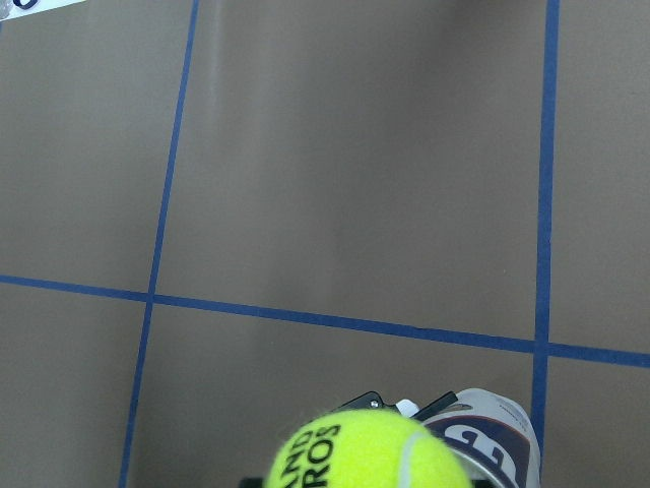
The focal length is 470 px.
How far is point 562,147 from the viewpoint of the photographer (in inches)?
14.95

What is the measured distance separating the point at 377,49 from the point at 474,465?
39.2cm

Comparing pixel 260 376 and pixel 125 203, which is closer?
pixel 260 376

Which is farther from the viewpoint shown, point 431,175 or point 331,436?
point 431,175

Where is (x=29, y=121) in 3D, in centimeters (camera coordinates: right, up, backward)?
(-42.3, 17.3, -66.9)

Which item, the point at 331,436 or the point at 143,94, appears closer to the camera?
the point at 331,436

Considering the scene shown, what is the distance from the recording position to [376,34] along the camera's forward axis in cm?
46.4

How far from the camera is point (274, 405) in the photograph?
1.469ft

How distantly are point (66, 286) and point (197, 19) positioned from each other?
14.44 inches

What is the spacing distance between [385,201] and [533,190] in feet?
0.41

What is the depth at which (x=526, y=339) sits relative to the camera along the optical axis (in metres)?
0.37

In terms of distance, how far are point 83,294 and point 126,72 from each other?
11.28 inches

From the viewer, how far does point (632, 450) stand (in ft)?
1.08

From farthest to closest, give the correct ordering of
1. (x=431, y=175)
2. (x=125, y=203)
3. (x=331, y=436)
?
(x=125, y=203) → (x=431, y=175) → (x=331, y=436)

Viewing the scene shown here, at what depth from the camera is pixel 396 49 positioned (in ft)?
1.48

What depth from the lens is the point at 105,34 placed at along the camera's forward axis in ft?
2.07

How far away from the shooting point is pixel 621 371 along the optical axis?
0.34m

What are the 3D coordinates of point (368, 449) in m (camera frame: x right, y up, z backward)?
(0.011, -0.052, -0.118)

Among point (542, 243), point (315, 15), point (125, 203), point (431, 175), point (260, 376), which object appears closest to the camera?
point (542, 243)

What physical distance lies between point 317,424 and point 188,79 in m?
0.52

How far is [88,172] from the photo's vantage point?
1.979 ft

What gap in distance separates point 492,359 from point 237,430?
0.25 metres

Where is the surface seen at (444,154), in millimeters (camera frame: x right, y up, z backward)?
(106, 79, -418)
